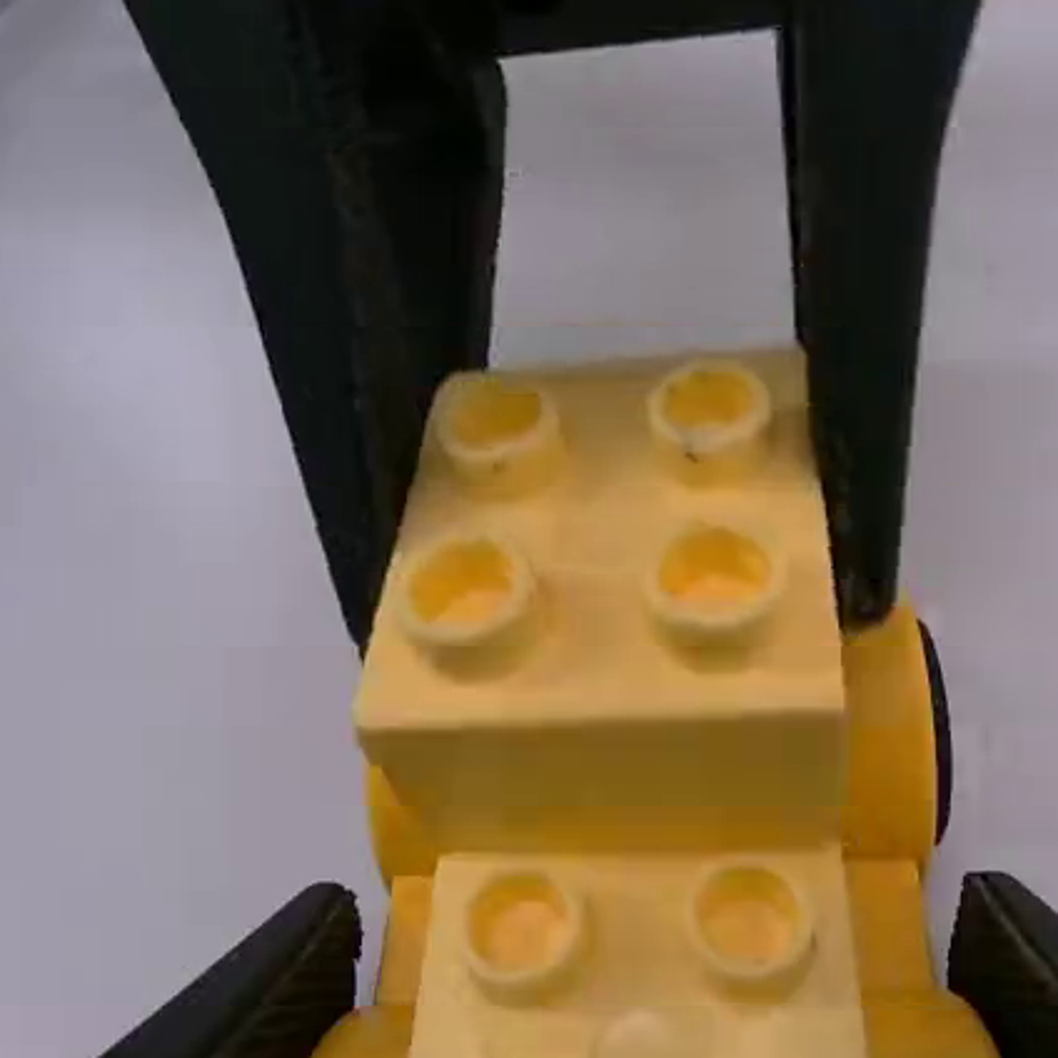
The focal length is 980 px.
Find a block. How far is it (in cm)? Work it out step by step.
Location: (630, 1009)
Endpoints: (417, 1004), (859, 1004)
Apparent size = 859 - 417 = 442 px
Physical size: about 3.1 cm
Depth = focal length * physical size / apparent size = 980 * 3.1 / 442 = 6.9 cm
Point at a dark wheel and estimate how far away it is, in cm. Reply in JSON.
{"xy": [936, 679], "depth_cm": 10.6}
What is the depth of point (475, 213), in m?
0.106
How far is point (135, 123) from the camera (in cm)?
27.2
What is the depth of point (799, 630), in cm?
6.6
